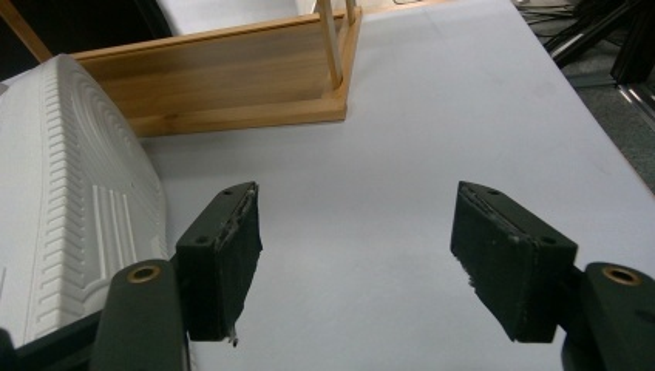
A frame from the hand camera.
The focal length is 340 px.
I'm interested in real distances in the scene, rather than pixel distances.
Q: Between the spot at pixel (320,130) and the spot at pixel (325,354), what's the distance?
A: around 167 mm
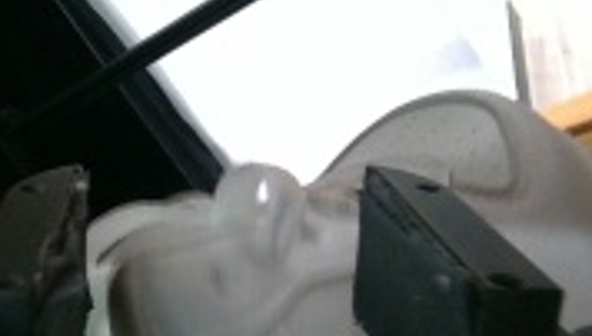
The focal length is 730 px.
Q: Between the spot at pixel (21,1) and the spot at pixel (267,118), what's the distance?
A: around 658 mm
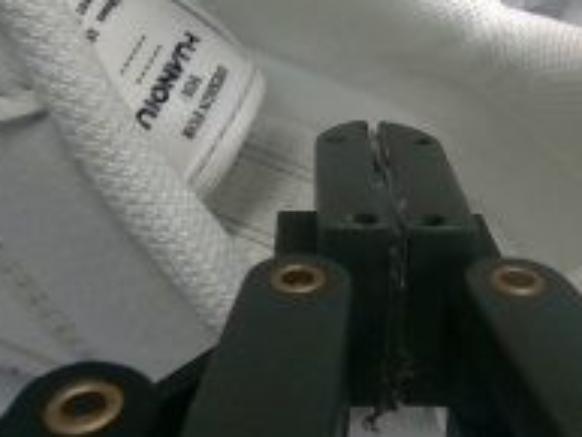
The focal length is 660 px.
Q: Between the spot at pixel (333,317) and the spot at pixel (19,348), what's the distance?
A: around 71 mm
